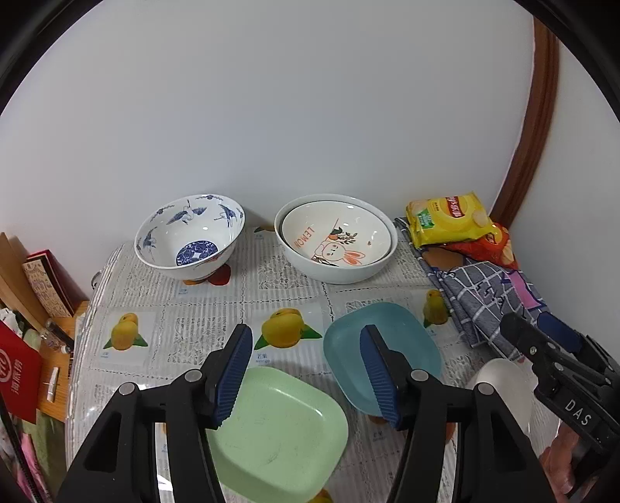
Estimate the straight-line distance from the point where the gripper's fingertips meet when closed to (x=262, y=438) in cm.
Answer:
17.0

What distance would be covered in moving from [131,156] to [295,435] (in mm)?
490

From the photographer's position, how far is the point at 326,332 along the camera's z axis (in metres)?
0.286

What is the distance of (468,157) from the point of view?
16.25 inches

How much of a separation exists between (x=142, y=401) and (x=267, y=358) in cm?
22.9

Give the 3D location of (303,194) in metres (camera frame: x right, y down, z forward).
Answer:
(-0.004, -0.143, 0.438)

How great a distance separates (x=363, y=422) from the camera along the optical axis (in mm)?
231

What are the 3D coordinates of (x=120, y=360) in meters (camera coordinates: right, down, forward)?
(-0.264, 0.129, 0.245)

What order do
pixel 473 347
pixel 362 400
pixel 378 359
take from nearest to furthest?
pixel 378 359, pixel 362 400, pixel 473 347

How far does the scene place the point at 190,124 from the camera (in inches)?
11.83

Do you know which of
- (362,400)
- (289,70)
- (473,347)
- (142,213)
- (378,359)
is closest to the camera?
(378,359)

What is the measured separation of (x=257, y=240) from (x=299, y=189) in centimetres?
12.4

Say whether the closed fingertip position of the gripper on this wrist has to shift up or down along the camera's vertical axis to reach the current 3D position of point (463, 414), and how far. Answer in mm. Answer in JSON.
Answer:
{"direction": "down", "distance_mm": 17}

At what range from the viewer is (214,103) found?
0.936 feet

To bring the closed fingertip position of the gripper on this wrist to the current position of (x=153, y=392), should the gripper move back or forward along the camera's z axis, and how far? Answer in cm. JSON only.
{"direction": "back", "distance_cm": 6.4}

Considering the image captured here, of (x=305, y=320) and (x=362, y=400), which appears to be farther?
(x=305, y=320)

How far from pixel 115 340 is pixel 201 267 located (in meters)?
0.188

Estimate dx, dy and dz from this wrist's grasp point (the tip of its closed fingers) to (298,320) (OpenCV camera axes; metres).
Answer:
(-0.009, 0.033, 0.181)

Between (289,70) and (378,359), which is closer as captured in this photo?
(378,359)

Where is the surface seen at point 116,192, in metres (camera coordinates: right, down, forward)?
(-0.372, -0.151, 0.340)

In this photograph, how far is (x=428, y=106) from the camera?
1.074 ft

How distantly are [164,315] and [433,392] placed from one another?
351mm

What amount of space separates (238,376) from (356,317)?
0.239 metres

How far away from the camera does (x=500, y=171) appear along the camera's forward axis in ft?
1.449

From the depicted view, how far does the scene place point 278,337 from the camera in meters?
0.295

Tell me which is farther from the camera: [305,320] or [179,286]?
[179,286]

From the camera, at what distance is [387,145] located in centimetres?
38.6
